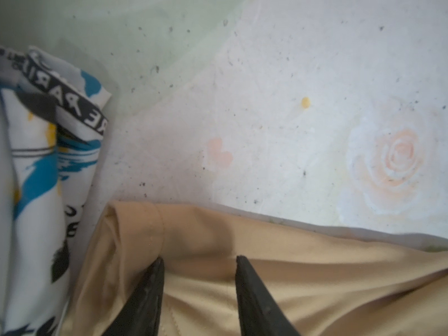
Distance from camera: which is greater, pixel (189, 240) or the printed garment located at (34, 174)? Pixel (189, 240).
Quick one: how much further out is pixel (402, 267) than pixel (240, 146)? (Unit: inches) Roughly 1.9 inches.
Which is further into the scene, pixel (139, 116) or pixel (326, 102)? Pixel (326, 102).
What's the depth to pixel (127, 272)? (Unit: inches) Roughly 3.1 inches.
